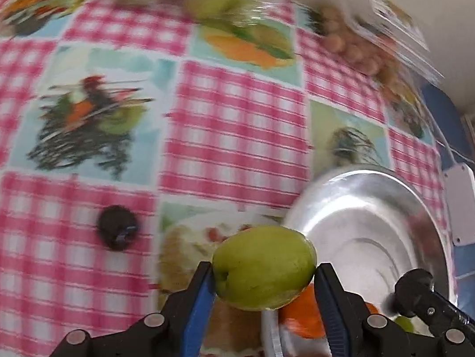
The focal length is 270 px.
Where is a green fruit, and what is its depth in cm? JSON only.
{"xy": [264, 266], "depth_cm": 9.6}
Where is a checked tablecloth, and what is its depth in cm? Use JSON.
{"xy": [231, 133], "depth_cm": 21.0}
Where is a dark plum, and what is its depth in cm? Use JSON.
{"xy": [118, 227], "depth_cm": 13.9}
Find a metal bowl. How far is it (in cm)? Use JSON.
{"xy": [368, 204], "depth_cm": 24.7}
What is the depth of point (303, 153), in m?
0.23
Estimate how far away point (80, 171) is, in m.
0.15
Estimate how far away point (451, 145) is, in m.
0.40
